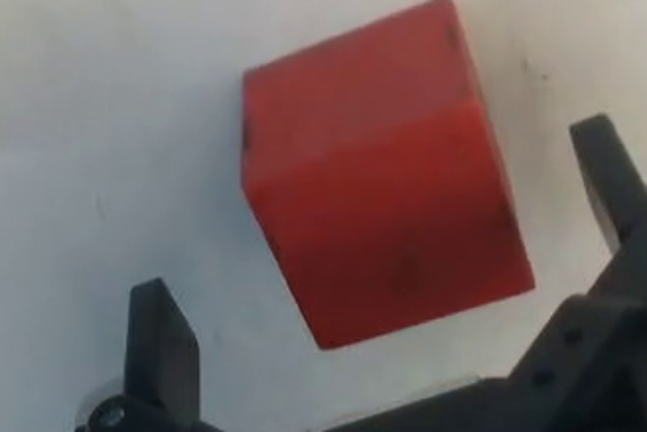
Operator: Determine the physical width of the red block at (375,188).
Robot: About 0.048 m.
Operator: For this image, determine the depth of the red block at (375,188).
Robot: Its depth is about 0.235 m.
